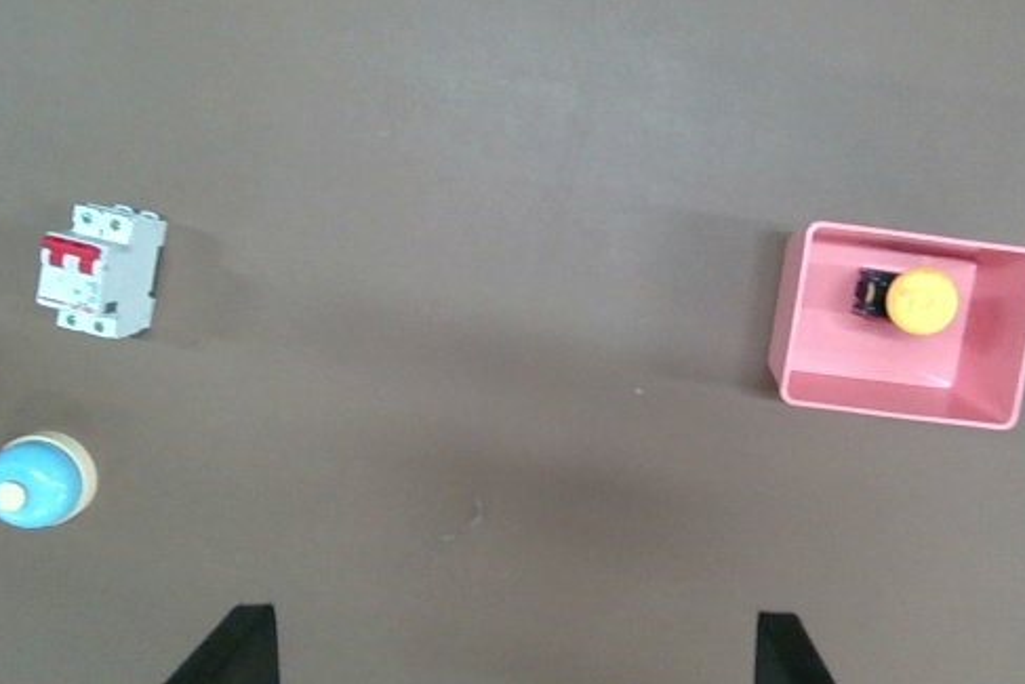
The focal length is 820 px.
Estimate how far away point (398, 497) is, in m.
0.57
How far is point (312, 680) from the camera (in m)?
0.59
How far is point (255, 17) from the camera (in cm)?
51.5
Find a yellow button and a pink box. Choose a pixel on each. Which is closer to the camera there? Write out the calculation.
Yellow button: pixel (920, 299), depth ≈ 46.1 cm
Pink box: pixel (836, 358), depth ≈ 54.9 cm
Depths: 46.1 < 54.9
Answer: yellow button
